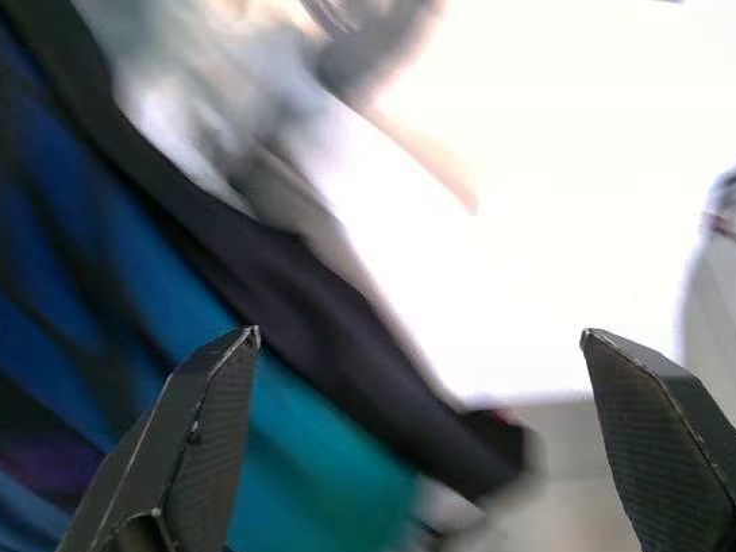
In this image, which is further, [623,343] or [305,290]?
[305,290]

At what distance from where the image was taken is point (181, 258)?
0.469 ft

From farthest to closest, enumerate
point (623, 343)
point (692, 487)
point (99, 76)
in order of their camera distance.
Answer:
point (99, 76) > point (623, 343) > point (692, 487)

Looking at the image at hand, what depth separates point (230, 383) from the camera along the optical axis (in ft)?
0.299

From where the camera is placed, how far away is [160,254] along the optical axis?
0.141 m

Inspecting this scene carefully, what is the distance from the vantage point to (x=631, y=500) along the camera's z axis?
0.292 feet

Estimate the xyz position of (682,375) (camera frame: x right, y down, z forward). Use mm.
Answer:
(50, 16, 84)

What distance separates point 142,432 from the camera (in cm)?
7.5

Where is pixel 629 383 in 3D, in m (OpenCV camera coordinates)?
(0.045, 0.018, 0.091)

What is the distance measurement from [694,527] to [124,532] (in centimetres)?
7.4

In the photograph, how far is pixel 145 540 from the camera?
65 millimetres

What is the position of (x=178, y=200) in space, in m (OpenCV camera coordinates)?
(-0.047, -0.019, 0.135)

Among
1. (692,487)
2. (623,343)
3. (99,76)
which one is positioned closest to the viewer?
(692,487)

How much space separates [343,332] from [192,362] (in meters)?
0.078

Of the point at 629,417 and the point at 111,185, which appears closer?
the point at 629,417

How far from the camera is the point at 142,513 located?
0.213 ft

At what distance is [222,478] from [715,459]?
7.1 centimetres

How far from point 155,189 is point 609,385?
4.34 inches

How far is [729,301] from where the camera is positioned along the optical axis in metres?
0.793

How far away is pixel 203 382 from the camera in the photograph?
83mm

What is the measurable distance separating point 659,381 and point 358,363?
103 mm

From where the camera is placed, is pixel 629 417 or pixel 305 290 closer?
pixel 629 417

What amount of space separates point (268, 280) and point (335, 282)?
0.021 m
